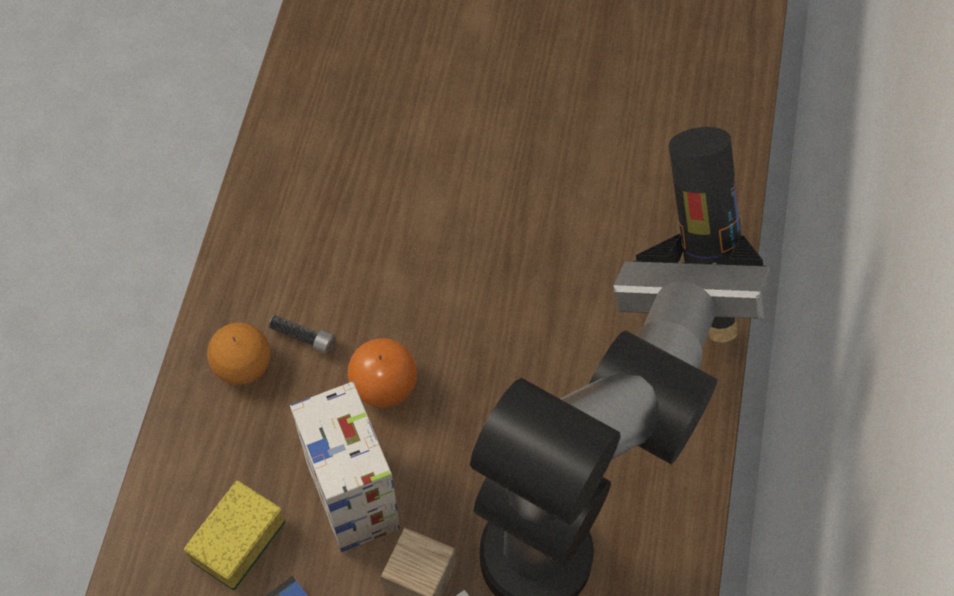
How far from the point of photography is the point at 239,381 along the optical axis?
1.459 meters

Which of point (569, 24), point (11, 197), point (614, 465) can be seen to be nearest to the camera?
point (614, 465)

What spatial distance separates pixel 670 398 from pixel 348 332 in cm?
44.6

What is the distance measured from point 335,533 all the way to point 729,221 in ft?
1.605

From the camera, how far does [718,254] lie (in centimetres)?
140.0

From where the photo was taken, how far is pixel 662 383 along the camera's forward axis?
1.201 meters

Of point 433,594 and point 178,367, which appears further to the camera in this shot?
point 178,367

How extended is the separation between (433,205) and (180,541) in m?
0.466

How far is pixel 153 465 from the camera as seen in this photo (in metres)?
1.448

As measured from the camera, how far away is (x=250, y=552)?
53.82 inches

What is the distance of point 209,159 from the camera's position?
7.985ft

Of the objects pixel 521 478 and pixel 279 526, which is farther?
pixel 279 526

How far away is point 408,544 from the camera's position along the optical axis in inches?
53.22

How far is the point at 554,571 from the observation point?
134.4 centimetres

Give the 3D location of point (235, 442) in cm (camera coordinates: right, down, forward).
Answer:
(-25.0, 14.9, 146.0)

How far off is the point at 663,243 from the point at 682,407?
27.4cm

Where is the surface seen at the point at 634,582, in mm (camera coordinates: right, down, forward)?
(155, 281, 1388)
